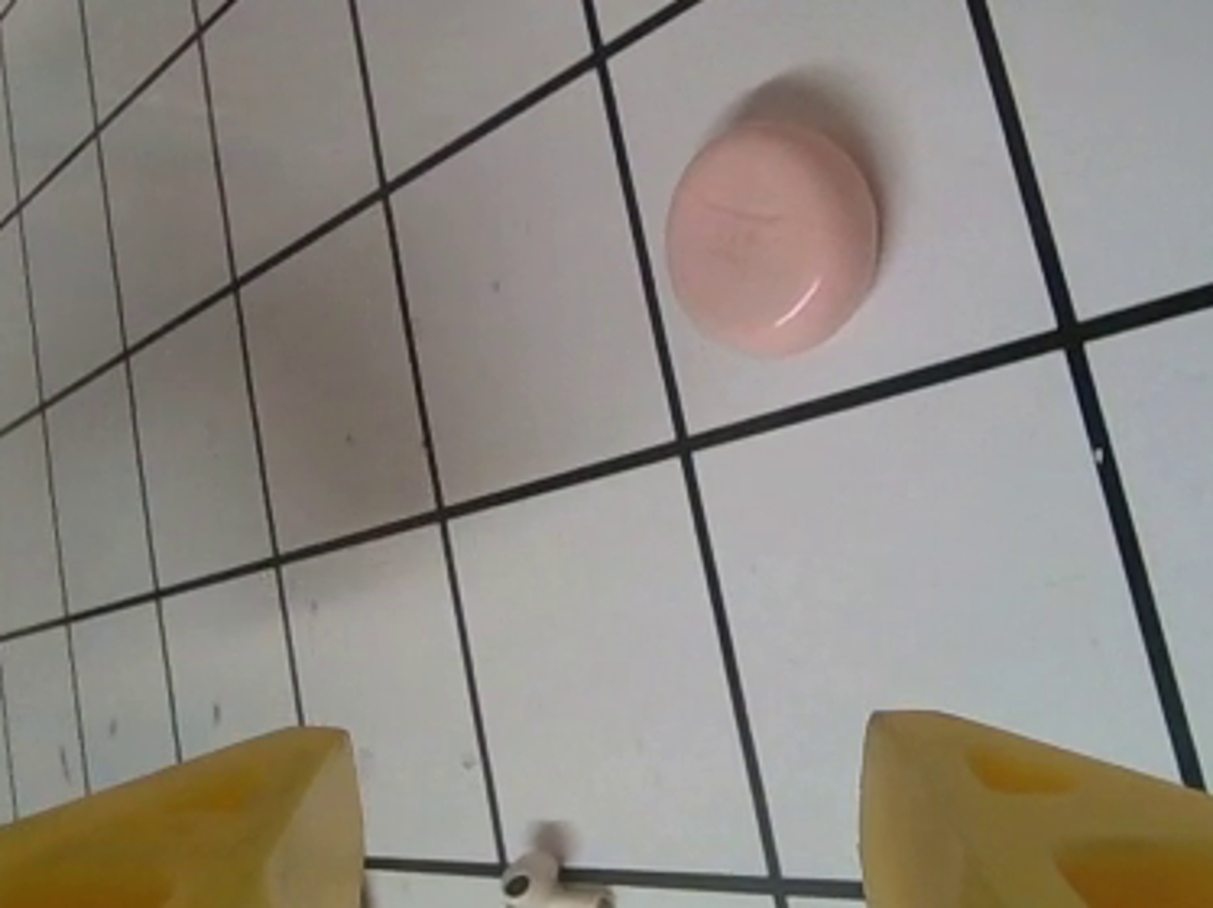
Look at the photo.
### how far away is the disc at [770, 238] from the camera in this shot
In this image, the depth of the disc at [770, 238] is roughly 10.2 in.

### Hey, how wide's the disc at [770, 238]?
The real width of the disc at [770, 238] is roughly 1.8 in.

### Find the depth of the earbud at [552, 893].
Along the camera's viewing axis, the earbud at [552, 893] is 13.2 in out.

